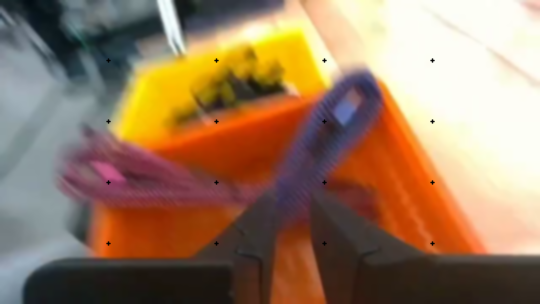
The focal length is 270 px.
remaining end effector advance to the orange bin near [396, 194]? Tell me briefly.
Around 3.0 centimeters forward.

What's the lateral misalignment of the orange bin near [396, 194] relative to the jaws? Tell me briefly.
Estimate: 5.7 centimeters right.

